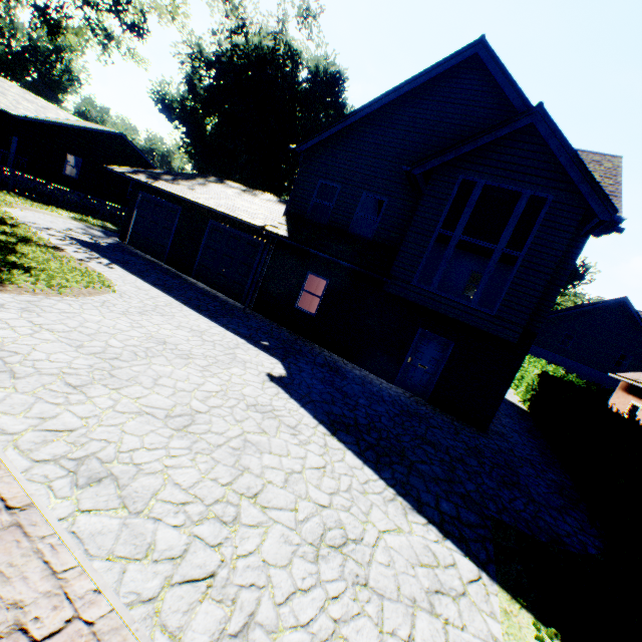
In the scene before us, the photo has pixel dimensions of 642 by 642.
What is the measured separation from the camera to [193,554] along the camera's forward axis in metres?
3.11

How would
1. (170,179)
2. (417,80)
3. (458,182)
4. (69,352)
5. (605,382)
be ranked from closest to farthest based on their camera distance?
1. (69,352)
2. (458,182)
3. (417,80)
4. (170,179)
5. (605,382)

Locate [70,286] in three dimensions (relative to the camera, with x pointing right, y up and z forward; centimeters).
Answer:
(-660, 91, 847)

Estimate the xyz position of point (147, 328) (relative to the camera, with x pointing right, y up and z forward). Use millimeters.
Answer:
(-4245, -185, 7875)

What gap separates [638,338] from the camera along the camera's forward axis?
32.1m

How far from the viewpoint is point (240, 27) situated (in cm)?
3375

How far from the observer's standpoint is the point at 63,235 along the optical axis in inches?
550

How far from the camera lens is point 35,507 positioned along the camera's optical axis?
9.71 ft

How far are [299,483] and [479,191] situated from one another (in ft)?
30.1

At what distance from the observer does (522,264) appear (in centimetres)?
890

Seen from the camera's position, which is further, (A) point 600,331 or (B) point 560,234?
(A) point 600,331

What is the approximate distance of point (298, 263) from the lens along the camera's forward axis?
13211 millimetres

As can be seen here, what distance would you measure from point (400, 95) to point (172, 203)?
11.7 m

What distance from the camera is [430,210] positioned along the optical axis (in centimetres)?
993

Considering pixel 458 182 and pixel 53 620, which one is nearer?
pixel 53 620

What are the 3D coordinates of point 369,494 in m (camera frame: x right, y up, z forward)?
(0.77, -2.72, 5.05)

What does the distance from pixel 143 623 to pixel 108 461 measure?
1826 mm

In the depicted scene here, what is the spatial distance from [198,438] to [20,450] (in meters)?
1.94

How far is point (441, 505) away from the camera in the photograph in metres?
5.53

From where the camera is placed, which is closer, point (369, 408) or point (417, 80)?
point (369, 408)

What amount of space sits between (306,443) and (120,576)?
3.33m

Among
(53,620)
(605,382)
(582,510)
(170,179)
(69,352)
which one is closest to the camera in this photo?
(53,620)

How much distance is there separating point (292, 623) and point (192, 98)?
4645cm
